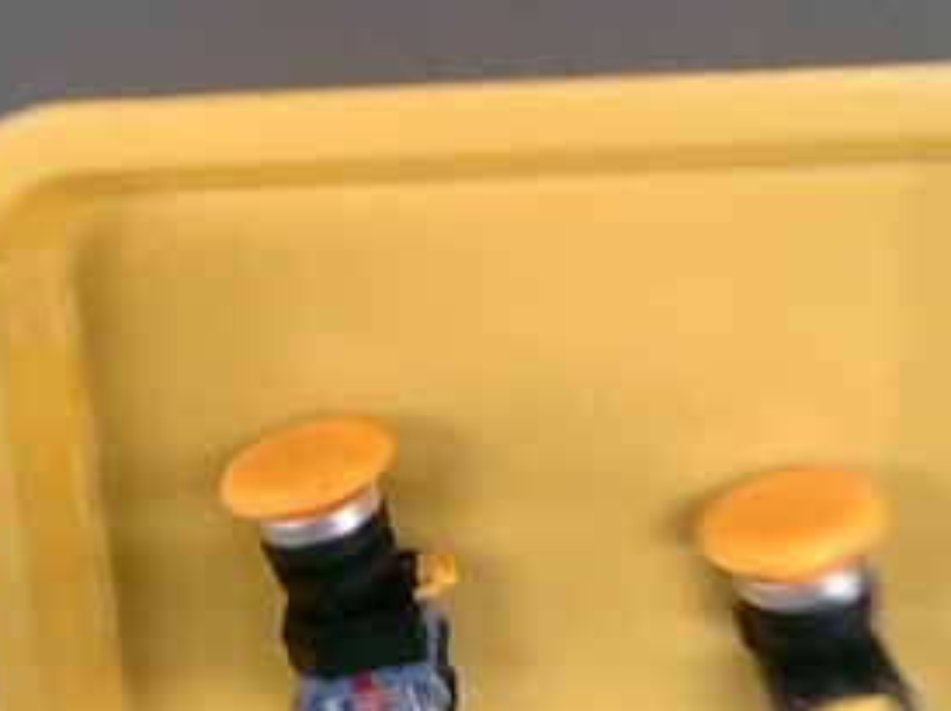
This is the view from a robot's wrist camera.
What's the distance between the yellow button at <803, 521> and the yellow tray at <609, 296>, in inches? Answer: roughly 2.5 in
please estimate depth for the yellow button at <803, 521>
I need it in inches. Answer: roughly 11.4 in
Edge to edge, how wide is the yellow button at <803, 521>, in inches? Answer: roughly 1.5 in
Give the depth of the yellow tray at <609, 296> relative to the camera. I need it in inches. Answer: roughly 12.0 in
